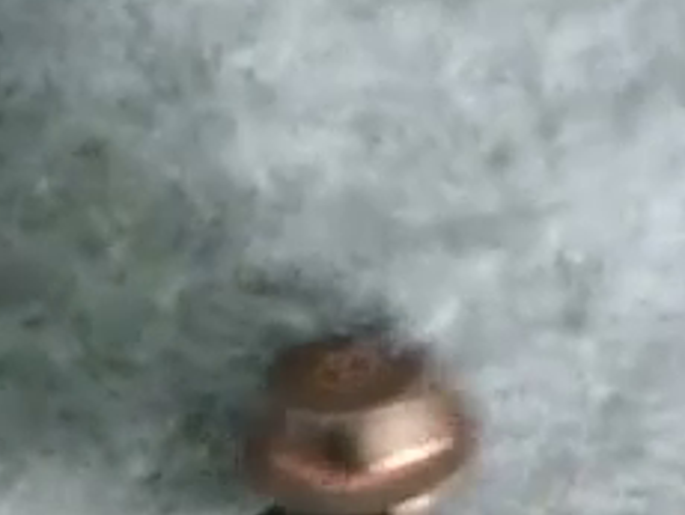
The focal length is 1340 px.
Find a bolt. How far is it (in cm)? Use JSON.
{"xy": [361, 430], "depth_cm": 10.9}
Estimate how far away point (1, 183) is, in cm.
10.1
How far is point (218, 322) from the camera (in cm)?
11.2
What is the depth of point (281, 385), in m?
0.11
